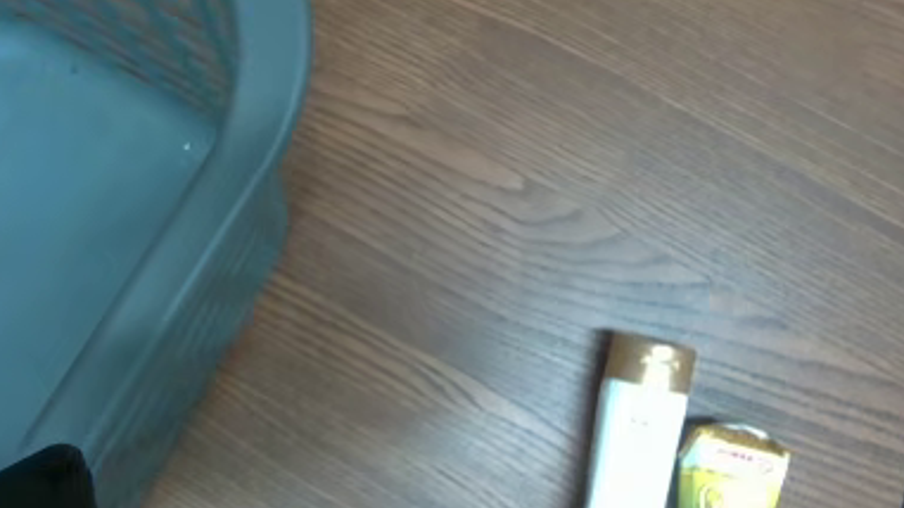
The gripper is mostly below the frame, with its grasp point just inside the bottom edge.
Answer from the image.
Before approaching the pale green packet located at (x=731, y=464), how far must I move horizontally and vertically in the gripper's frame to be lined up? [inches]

5 to the right, 9 down

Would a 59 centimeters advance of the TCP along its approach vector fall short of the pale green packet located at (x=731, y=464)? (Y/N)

N.

